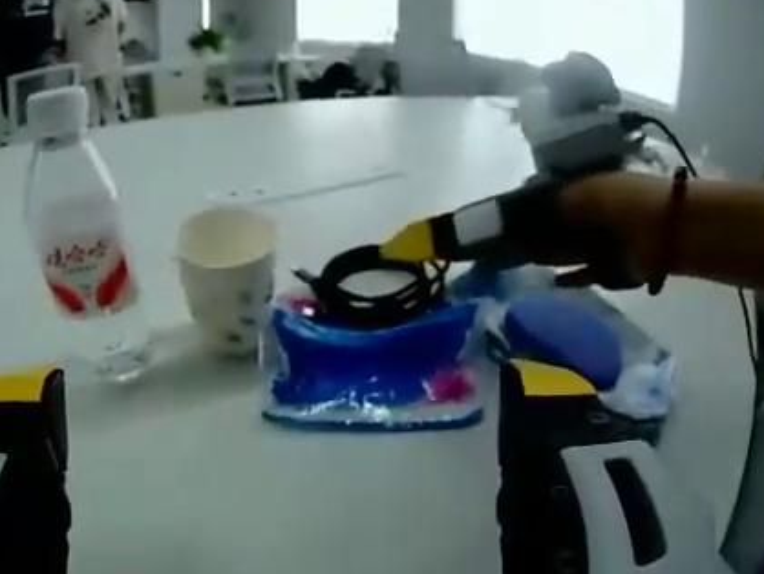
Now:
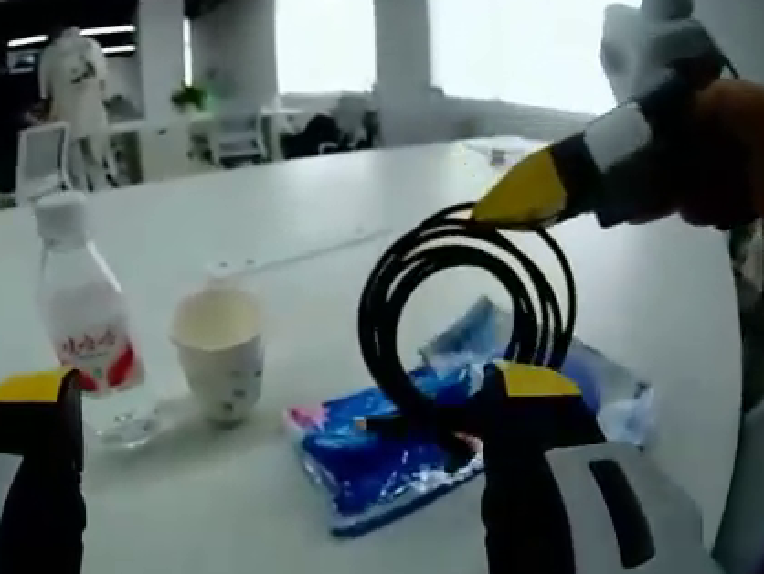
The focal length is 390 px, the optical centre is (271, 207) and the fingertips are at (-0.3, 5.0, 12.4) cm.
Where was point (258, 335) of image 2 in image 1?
[270, 254]
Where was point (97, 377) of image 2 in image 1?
[85, 296]
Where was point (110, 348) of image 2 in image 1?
[100, 259]
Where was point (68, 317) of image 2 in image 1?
[56, 226]
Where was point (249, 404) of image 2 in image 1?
[257, 334]
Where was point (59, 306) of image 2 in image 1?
[48, 215]
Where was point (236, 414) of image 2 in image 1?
[244, 346]
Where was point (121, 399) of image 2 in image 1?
[112, 322]
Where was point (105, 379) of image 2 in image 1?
[93, 298]
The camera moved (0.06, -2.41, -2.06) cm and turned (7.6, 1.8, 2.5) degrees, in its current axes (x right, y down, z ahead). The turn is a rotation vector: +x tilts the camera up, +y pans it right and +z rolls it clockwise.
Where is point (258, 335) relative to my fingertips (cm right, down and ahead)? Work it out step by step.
Same point in image 1: (270, 254)
Lens distortion: too large to triangulate
Depth ≈ 23.7 cm
Right of the camera ≈ -0.8 cm
Down from the camera ≈ 8.1 cm
From the fingertips = (right, down, depth) − fingertips = (-0.8, 8.1, 23.7) − (-0.3, 5.0, 12.4) = (-0.5, 3.1, 11.3) cm
Is that point where the fingertips would close? no
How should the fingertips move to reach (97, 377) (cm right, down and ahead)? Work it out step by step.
Same point in image 1: (85, 296)
Lens distortion: too large to triangulate
Depth ≈ 19.4 cm
Right of the camera ≈ -10.0 cm
Down from the camera ≈ 9.8 cm
From the fingertips = (right, down, depth) − fingertips = (-10.0, 9.8, 19.4) − (-0.3, 5.0, 12.4) = (-9.7, 4.8, 7.0) cm
Is that point where the fingertips would close? no
